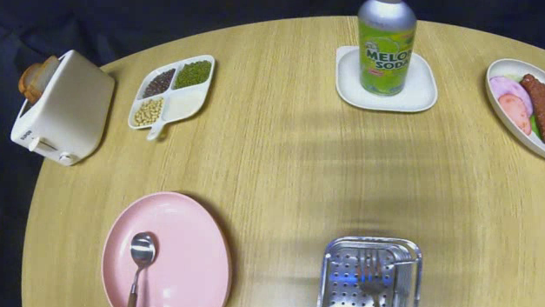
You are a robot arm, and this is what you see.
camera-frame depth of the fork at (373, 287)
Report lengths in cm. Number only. 23
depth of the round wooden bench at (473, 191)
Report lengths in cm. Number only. 26
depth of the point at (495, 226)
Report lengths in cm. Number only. 24
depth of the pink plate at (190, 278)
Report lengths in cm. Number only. 30
